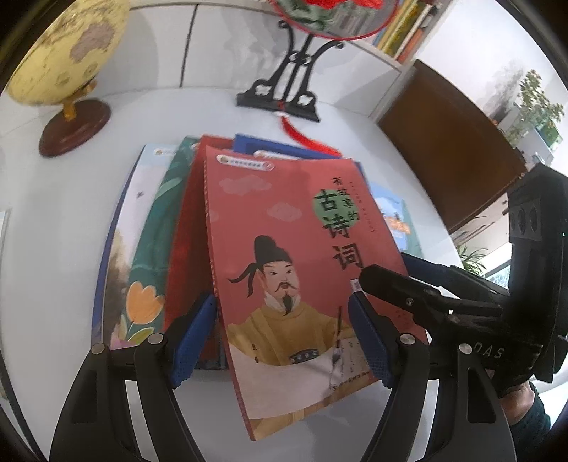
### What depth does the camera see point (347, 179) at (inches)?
8.6 inches

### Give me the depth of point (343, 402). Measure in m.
0.150 meters

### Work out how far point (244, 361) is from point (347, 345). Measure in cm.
7.2 centimeters

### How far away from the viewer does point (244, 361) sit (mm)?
103 millimeters

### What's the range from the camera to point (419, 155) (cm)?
42.7 centimeters

